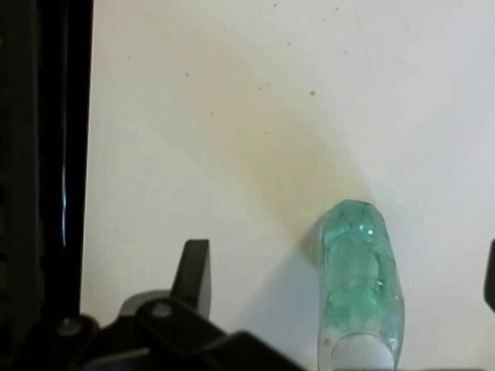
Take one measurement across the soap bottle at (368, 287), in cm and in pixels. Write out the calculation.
True size ≈ 4.3 cm
Opposite edges: (318, 289), (401, 287)
Apparent size = √((401 - 318)² + (289 - 287)²) = 83 px
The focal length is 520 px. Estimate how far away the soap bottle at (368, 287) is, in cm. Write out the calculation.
Depth = focal length · true size / apparent size = 520 · 4.3 / 83 = 26.9 cm
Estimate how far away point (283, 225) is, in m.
0.347
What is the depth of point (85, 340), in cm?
10.4
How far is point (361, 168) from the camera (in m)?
0.323
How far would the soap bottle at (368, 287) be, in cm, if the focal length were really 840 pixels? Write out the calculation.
Depth = focal length · true size / apparent size = 840 · 4.3 / 83 = 43.5 cm
